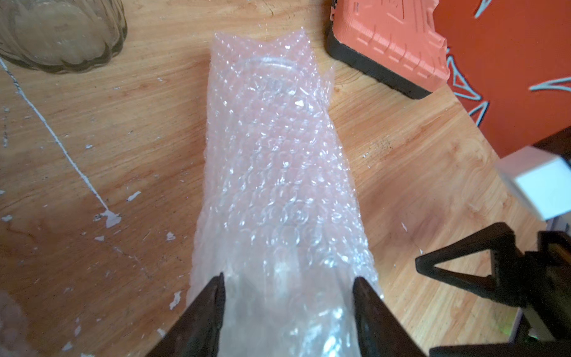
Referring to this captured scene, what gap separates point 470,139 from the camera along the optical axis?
35.8 cm

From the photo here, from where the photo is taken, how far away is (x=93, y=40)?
176 mm

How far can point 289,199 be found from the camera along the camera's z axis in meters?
0.120

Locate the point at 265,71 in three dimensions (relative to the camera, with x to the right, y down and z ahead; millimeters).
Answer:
(-15, -78, 161)

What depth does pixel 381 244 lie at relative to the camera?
235 mm

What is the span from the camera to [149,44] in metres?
0.206

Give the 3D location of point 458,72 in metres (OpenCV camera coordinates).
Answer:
(0.377, -0.216, 0.438)

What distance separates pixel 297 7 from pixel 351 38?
0.101 metres

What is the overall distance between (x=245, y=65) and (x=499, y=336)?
404 mm

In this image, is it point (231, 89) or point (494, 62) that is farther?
point (494, 62)

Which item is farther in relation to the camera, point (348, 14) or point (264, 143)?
point (348, 14)

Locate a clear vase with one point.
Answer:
(270, 64)

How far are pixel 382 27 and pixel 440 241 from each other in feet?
0.882

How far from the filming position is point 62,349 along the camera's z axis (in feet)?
0.445

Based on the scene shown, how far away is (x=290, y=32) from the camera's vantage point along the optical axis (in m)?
0.278

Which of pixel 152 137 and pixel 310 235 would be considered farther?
pixel 152 137

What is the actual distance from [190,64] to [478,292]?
1.120ft

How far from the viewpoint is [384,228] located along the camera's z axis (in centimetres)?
24.1
